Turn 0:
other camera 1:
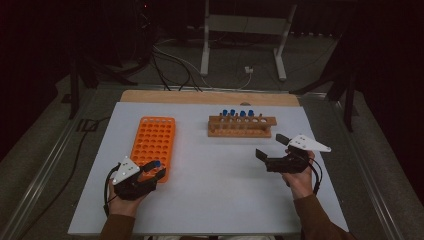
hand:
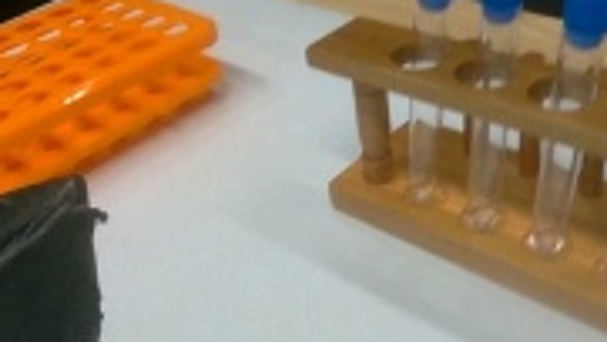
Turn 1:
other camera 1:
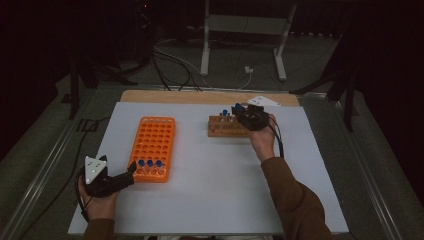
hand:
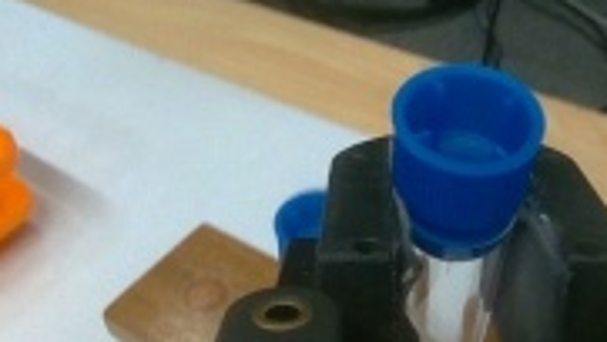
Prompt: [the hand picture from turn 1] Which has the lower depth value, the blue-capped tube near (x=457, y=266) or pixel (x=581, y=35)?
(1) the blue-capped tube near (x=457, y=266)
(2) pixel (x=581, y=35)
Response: (1)

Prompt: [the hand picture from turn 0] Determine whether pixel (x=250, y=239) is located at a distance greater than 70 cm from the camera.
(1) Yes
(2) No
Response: (2)

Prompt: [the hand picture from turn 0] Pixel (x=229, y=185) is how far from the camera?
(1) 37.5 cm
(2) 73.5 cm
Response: (1)

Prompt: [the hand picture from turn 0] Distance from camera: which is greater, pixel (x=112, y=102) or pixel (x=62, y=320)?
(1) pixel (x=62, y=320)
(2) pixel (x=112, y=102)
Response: (2)

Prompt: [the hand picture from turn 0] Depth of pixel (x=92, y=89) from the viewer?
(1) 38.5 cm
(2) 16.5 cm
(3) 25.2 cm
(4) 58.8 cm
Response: (1)

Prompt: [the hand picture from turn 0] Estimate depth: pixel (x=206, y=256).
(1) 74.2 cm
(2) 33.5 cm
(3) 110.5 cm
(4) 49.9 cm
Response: (2)

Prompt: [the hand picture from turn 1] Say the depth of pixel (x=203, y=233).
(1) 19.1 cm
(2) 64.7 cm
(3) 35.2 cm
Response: (1)

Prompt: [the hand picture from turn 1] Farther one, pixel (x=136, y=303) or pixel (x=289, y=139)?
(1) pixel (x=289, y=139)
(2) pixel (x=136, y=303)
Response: (1)

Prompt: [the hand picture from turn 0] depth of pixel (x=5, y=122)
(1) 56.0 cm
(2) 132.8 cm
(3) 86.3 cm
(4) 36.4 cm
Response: (4)

